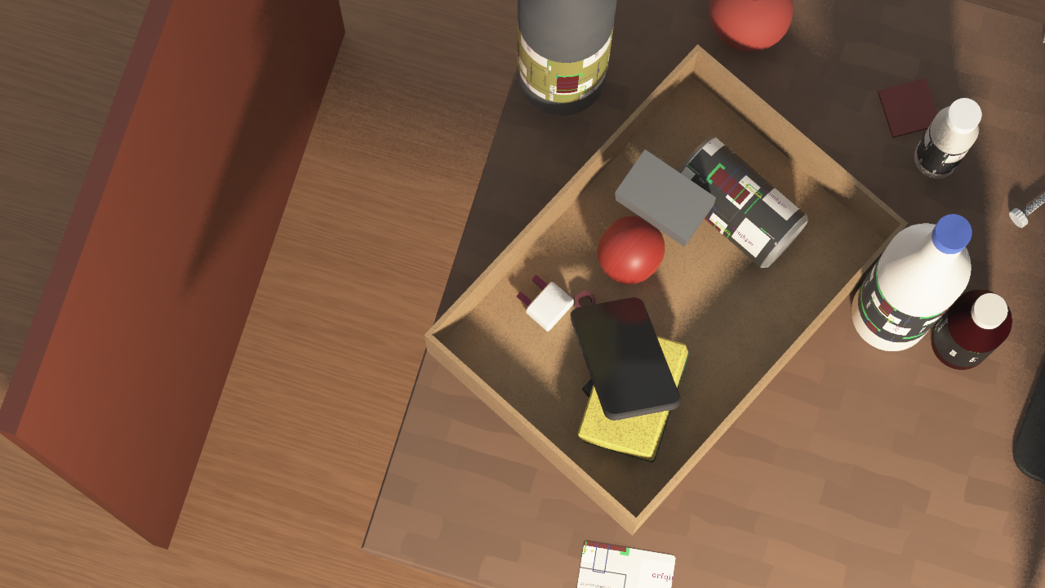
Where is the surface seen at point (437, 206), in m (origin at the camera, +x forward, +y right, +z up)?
(2.820, -0.110, 0.113)

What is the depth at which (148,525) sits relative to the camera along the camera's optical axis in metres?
2.557

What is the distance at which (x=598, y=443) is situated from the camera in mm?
2019

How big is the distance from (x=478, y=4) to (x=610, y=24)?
95.7 centimetres

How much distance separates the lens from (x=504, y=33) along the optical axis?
113.15 inches

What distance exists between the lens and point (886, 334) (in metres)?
2.020

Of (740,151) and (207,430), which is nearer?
(740,151)

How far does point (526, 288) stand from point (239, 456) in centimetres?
77.9

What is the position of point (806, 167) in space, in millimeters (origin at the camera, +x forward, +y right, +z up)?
(2101, 273, 121)

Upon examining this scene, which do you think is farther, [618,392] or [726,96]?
[726,96]

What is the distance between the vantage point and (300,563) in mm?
2714

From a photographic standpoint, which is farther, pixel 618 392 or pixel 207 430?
pixel 207 430

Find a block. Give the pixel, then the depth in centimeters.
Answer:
(664,198), 199.3 centimeters

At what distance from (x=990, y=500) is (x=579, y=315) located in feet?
1.386

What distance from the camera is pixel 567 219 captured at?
2102 mm

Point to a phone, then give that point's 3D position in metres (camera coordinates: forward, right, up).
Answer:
(624, 358), at (1.992, 0.093, -0.059)

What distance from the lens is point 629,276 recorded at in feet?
6.697

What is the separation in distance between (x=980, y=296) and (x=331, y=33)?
3.615 feet

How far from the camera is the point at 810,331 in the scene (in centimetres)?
200.5
